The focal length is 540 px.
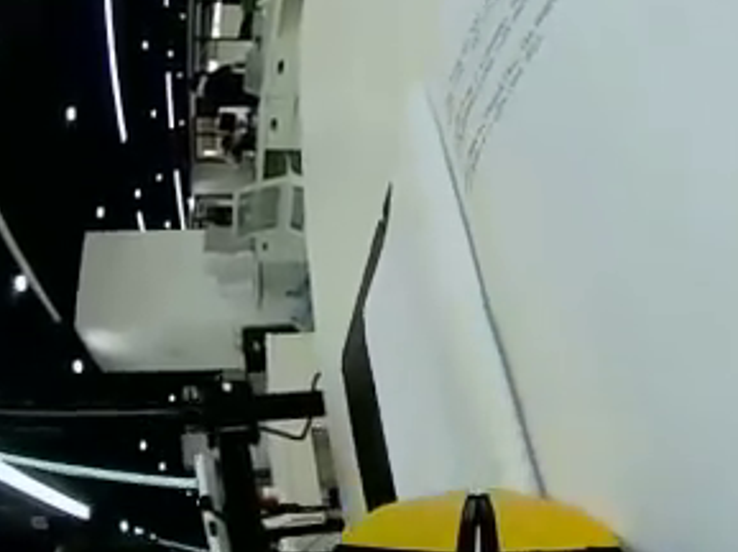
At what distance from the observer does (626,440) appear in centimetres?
8.6

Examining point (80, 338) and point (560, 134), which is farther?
point (80, 338)

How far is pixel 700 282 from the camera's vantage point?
0.069 meters

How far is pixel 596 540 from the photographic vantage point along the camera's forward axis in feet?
0.275

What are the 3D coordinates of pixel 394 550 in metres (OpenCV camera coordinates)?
(0.003, 0.046, 0.082)

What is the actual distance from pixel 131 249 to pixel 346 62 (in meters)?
4.646

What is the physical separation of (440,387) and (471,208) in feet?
0.243

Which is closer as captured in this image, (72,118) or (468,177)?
(468,177)

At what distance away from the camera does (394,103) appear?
27.0 centimetres

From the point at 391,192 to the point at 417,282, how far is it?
0.204ft

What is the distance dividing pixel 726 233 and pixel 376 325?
24.9 centimetres

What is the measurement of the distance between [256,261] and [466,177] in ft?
12.708

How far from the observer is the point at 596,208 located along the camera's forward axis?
3.70 inches

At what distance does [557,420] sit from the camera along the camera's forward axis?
10.9cm

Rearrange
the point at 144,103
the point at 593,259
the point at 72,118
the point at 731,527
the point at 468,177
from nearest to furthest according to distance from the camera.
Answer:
the point at 731,527 < the point at 593,259 < the point at 468,177 < the point at 72,118 < the point at 144,103

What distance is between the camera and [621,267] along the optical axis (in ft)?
0.286

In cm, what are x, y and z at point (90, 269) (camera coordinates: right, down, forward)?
(-255.4, -4.1, 445.1)

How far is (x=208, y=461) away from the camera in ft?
1.540

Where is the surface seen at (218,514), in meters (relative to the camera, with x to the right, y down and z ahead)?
(-0.143, 0.213, 0.442)

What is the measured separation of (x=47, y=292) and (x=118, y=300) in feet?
2.167

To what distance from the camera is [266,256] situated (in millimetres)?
3586

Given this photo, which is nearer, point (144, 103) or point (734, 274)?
point (734, 274)

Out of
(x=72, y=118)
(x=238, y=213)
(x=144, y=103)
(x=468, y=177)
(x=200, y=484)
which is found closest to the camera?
(x=468, y=177)
